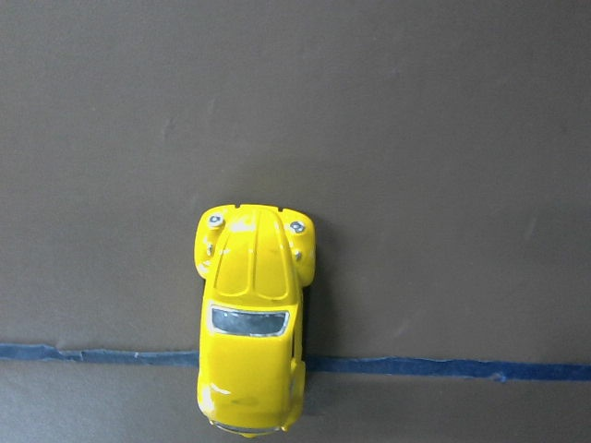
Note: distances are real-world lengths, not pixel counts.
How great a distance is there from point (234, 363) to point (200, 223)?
0.178 feet

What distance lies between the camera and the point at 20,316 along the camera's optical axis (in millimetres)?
199

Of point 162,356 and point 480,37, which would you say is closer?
point 480,37

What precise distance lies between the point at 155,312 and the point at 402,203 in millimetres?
120

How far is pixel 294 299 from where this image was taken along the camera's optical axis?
6.48 inches

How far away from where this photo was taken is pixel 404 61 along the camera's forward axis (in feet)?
0.53

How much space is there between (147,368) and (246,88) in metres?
0.14

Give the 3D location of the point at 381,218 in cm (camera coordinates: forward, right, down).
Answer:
(18.1, 3.6, -0.2)

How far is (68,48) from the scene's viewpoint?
16.4 cm

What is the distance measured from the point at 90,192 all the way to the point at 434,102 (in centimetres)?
14.5

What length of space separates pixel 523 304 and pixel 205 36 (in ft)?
0.57

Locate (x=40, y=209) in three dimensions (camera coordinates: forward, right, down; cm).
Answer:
(18.4, -10.9, -0.6)

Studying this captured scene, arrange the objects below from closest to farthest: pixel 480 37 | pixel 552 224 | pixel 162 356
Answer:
pixel 480 37
pixel 552 224
pixel 162 356

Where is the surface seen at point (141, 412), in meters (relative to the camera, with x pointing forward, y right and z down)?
(0.213, -0.077, 0.093)

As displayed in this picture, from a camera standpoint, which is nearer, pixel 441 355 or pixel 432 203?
pixel 432 203

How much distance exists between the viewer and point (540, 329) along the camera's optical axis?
194 millimetres

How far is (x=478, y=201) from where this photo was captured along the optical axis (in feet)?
0.58

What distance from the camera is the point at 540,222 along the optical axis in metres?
0.18

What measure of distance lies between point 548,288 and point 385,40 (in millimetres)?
127

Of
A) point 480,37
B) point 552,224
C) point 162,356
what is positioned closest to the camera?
point 480,37

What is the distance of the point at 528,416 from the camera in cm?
20.8

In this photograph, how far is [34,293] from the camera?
19.5cm

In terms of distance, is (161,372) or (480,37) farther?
(161,372)
